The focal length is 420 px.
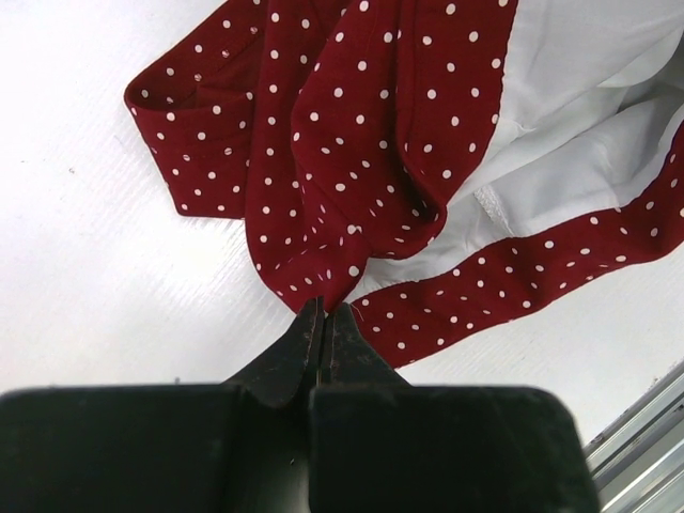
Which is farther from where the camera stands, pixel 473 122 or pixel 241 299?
pixel 241 299

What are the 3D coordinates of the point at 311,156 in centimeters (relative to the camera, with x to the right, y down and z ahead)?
(-1.2, -3.7, 14.6)

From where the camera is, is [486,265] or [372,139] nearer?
[372,139]

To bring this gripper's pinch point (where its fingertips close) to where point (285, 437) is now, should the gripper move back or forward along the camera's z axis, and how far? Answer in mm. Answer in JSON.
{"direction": "back", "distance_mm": 100}

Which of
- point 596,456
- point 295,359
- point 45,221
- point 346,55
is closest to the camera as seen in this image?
point 295,359

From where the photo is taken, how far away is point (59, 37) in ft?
0.599

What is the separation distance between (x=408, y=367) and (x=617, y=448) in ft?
0.467

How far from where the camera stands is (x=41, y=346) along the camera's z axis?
21.9 centimetres

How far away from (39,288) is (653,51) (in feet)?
0.915

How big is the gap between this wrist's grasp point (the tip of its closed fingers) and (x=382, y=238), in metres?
0.031

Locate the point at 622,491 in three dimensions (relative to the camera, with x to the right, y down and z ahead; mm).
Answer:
(173, 142, 258)

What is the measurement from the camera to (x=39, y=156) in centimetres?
19.5

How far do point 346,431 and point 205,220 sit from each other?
190mm

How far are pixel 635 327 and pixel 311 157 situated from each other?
0.205 m

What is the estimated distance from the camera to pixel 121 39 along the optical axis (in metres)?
0.183

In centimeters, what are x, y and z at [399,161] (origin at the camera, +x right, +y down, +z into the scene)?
(1.9, -3.6, 14.8)

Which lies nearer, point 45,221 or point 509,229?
point 509,229

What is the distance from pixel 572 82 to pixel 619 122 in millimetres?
29

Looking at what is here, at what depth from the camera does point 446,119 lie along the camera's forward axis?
0.453 ft

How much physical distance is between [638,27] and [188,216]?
0.604 feet

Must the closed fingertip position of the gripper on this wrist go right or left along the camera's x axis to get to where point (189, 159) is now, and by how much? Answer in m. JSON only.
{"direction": "left", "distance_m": 0.060}

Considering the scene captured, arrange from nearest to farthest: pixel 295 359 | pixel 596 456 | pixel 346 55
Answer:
pixel 295 359
pixel 346 55
pixel 596 456

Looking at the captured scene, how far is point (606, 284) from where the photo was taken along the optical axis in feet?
0.730

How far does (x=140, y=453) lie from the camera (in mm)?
30

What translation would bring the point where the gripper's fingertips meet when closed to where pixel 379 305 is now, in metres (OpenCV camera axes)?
(0.021, 0.002, 0.031)

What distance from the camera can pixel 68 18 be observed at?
0.181 meters

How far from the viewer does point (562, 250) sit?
153 millimetres
